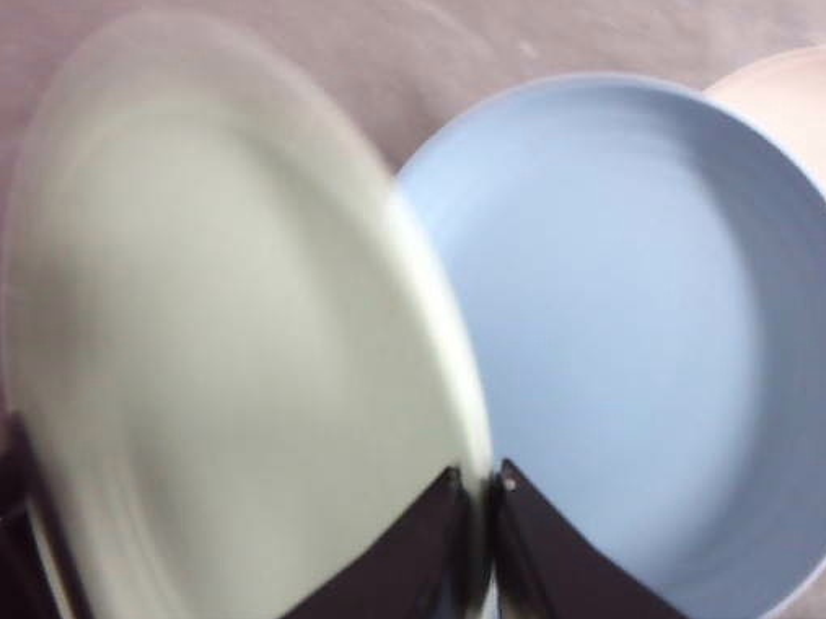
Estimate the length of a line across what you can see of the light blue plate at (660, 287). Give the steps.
Actual size ~ 18.0 cm
Opposite edges: (578, 77), (768, 613)
Apparent size = sqrt((768 - 578)**2 + (613 - 77)**2) = 569 px
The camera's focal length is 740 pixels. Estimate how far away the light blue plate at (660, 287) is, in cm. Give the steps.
Distance = focal length * actual size / apparent size = 740 * 18.0 / 569 = 23.4 cm
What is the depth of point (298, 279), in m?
0.154
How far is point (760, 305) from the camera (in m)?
0.233
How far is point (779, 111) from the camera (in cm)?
35.0
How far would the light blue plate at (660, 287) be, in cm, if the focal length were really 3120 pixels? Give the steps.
Distance = focal length * actual size / apparent size = 3120 * 18.0 / 569 = 98.7 cm
